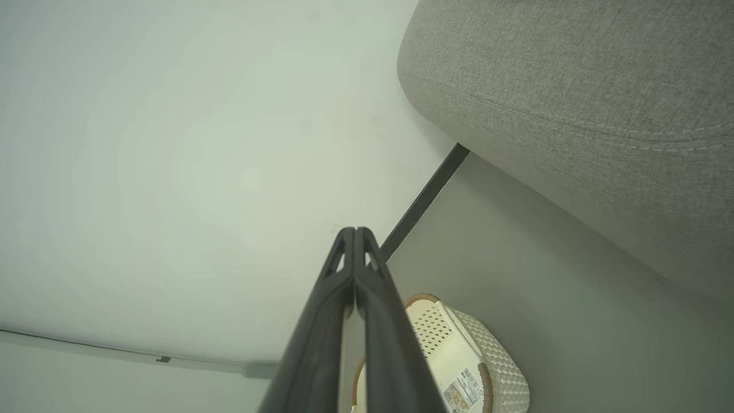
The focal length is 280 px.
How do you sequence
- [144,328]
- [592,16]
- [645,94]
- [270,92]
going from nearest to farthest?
[645,94] < [592,16] < [270,92] < [144,328]

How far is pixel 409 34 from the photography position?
0.424 metres

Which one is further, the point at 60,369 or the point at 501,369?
the point at 60,369

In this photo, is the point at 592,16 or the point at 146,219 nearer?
the point at 592,16

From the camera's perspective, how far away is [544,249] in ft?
1.587

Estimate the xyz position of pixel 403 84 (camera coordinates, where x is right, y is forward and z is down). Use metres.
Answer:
(0.062, 0.484, -0.249)

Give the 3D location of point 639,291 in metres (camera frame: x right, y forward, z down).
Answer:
(0.362, 0.362, 0.085)

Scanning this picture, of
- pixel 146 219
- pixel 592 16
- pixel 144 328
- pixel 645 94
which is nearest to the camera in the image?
pixel 645 94

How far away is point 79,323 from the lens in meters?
0.747

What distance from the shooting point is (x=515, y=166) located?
295mm

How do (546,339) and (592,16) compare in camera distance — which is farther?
(546,339)

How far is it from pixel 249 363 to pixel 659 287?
1.092 meters

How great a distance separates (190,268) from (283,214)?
0.293 meters

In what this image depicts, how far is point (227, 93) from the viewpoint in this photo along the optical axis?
51.1 centimetres

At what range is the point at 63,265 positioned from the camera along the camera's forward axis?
63.3cm

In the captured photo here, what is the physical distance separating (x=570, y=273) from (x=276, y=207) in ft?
1.972

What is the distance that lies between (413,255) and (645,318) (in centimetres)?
48.0

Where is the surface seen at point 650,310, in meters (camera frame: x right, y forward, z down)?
(0.364, 0.347, 0.107)

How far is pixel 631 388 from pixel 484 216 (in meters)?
0.365

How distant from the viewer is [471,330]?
44.6cm

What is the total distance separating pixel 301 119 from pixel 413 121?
24.1cm

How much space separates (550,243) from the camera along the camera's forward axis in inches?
18.83

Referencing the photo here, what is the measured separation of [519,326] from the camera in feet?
1.580
